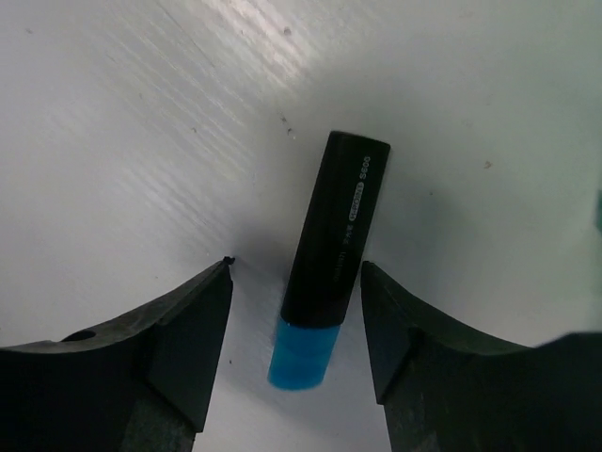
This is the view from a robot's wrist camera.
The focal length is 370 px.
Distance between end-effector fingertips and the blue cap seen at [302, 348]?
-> 31 millimetres
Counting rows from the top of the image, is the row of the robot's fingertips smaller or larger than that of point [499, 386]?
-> smaller
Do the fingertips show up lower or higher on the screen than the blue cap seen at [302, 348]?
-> higher
